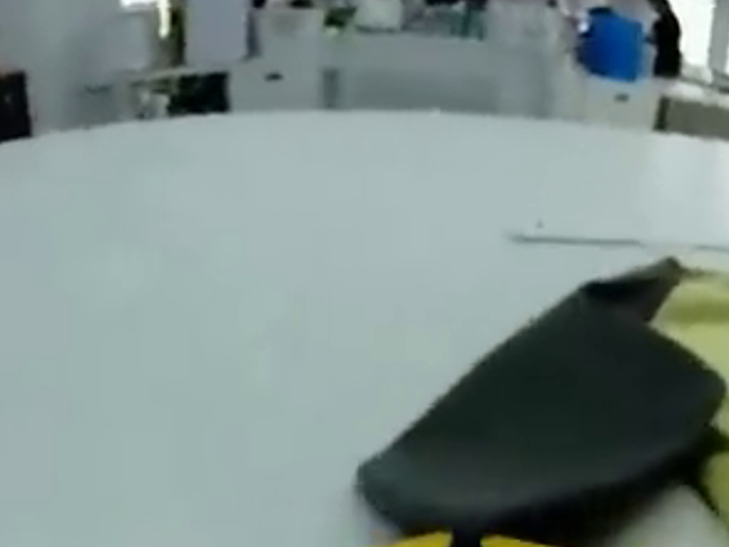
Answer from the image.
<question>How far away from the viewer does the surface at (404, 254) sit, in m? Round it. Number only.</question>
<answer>0.41</answer>
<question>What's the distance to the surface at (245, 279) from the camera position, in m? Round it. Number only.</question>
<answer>0.38</answer>
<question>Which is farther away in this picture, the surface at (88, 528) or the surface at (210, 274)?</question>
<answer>surface at (210, 274)</answer>
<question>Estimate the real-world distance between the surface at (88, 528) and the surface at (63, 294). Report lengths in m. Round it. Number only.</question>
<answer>0.23</answer>
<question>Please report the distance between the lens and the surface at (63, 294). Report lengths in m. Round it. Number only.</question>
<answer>0.37</answer>
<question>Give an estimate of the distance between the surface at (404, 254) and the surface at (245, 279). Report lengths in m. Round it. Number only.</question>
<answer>0.12</answer>
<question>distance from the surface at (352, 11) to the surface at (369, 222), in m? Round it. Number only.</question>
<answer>5.78</answer>
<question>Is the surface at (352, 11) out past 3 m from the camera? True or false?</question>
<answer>true</answer>
